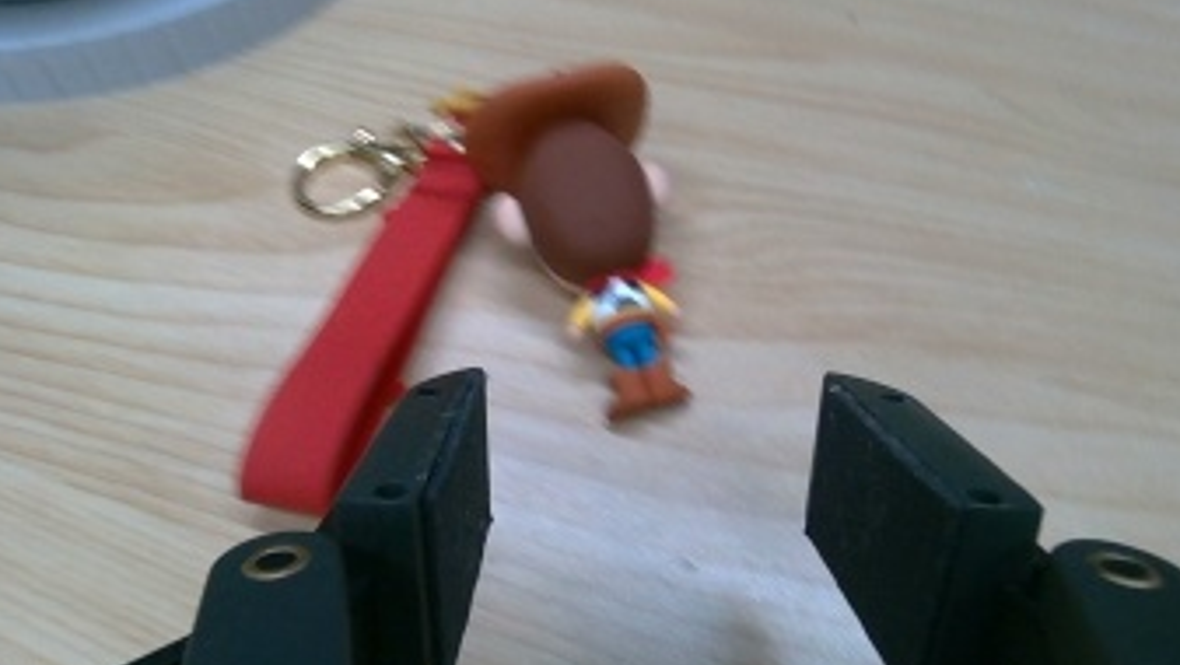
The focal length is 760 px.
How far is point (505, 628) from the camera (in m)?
0.122
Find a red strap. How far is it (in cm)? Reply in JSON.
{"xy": [341, 386], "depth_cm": 13.2}
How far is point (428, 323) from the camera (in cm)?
15.6
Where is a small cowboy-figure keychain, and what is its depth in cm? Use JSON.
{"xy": [551, 127], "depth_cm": 15.1}
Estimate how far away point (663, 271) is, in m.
0.149
